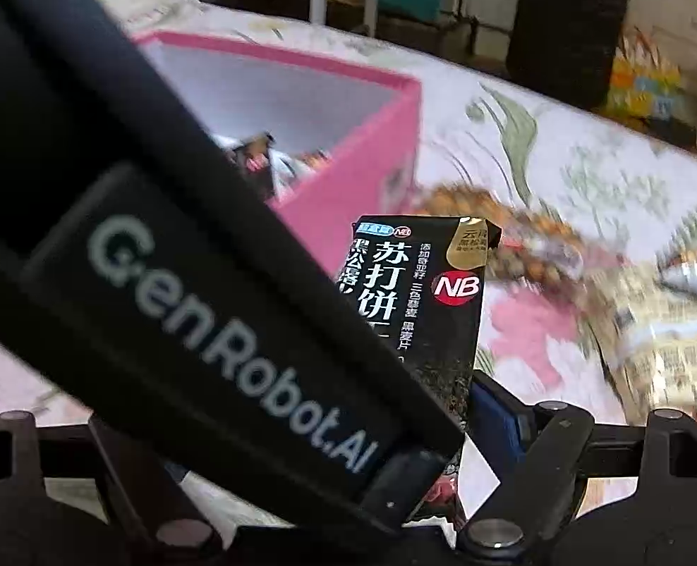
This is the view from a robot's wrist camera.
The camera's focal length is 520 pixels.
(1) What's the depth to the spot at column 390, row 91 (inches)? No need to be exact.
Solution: About 15 inches from the camera.
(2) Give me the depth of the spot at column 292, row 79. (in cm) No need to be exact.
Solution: I'd estimate 42 centimeters.
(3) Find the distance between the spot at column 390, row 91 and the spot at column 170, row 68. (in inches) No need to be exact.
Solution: Roughly 9 inches in a straight line.
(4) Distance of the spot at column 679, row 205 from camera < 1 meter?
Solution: Yes
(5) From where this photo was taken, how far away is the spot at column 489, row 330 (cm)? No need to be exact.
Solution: It's about 35 centimeters away.
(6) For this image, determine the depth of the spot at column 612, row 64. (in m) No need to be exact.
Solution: The depth is 1.48 meters.
